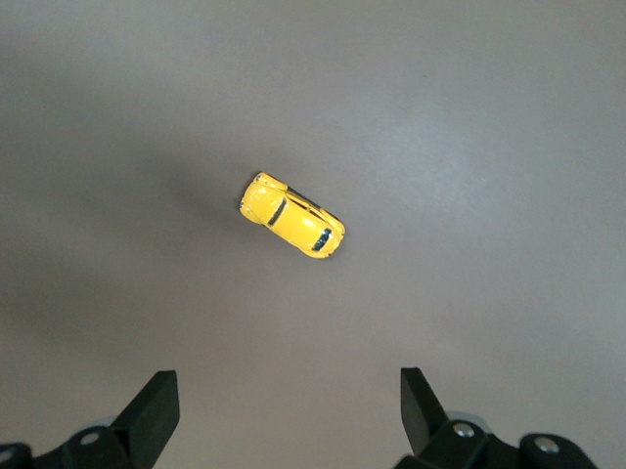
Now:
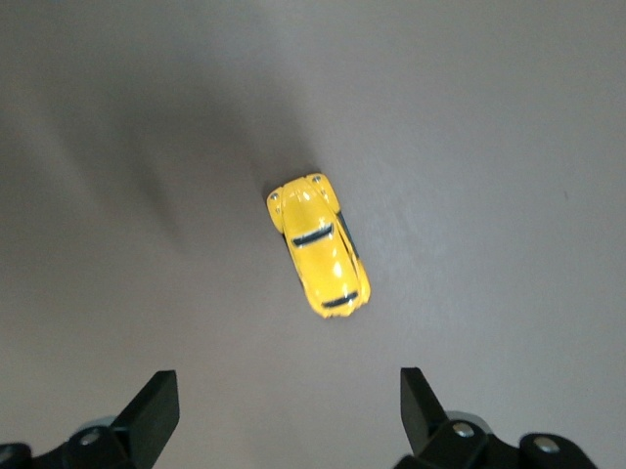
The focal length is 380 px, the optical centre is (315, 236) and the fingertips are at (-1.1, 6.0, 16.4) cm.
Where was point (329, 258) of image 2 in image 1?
[296, 219]
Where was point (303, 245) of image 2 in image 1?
[275, 222]
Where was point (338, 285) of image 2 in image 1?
[316, 231]
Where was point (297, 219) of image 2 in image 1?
[263, 209]
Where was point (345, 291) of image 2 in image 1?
[322, 231]
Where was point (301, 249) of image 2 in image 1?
[276, 224]
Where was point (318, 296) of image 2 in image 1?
[308, 246]
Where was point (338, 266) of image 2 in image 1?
[306, 219]
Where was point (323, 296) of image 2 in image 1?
[310, 244]
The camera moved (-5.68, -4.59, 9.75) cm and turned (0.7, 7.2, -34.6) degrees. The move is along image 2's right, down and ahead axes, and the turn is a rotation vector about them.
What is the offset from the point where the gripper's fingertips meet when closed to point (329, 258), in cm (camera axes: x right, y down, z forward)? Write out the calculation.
In image 1: (296, 219)
Lens distortion: small
Corrected for the turn = (296, 219) rotated by (-0.7, -7.2, 34.6) degrees = (262, 201)
Disparity in x = 262 - 329 = -67 px
Pixels from centre = 262 - 315 = -53 px
Depth = (focal length · move right - pixels from centre · move ahead) / disparity = (380 · (-5.68) - (-53) · 9.75) / (-67) = (-2158.4 - (-516.75)) / (-67) = -1641.65 / (-67) = 24.5 cm
Right of the camera = (x - centre x) · depth / focal length = (329 - 315) · 24.5 / 380 = 0.9 cm
Down from the camera = (y - centre y) · depth / focal length = (258 - 236) · 24.5 / 380 = 1.4 cm
Offset = (right, down, depth) - fingertips = (0.9, 1.4, 24.5) - (-1.1, 6.0, 16.4) = (2.0, -4.6, 8.1) cm
Is that point where the fingertips would close? no
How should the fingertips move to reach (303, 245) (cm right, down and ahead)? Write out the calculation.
In image 1: (275, 222)
Lens distortion: small
Corrected for the turn = (275, 222) rotated by (-0.7, -7.2, 34.6) degrees = (243, 191)
Disparity in x = 243 - 303 = -60 px
Pixels from centre = 243 - 315 = -72 px
Depth = (focal length · move right - pixels from centre · move ahead) / disparity = (380 · (-5.68) - (-72) · 9.75) / (-60) = (-2158.4 - (-702)) / (-60) = -1456.4 / (-60) = 24.3 cm
Right of the camera = (x - centre x) · depth / focal length = (303 - 315) · 24.3 / 380 = -0.8 cm
Down from the camera = (y - centre y) · depth / focal length = (245 - 236) · 24.3 / 380 = 0.6 cm
Offset = (right, down, depth) - fingertips = (-0.8, 0.6, 24.3) - (-1.1, 6.0, 16.4) = (0.3, -5.4, 7.9) cm
Is that point where the fingertips would close? no
